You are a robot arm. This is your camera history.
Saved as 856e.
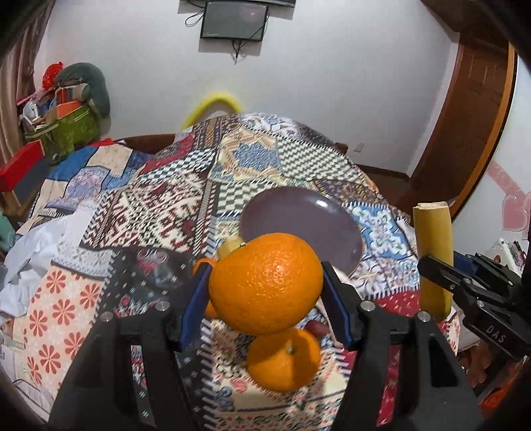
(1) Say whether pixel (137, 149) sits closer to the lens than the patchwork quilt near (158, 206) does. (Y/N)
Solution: N
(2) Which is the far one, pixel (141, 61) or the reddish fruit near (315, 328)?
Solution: pixel (141, 61)
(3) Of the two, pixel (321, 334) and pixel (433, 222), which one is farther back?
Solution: pixel (321, 334)
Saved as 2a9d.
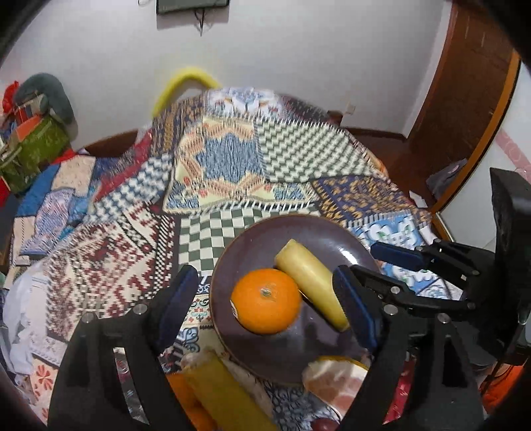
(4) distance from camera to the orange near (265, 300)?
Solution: approximately 15.8 cm
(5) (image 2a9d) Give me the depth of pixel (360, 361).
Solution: approximately 14.9 cm
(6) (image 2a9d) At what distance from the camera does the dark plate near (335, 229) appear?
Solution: approximately 24.3 cm
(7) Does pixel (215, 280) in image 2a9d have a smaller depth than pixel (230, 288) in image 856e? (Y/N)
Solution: N
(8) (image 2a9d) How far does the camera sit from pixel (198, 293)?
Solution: approximately 19.2 cm
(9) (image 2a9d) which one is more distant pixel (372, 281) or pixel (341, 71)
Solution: pixel (341, 71)
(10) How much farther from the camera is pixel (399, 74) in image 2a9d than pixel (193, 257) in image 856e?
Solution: 94.3 cm
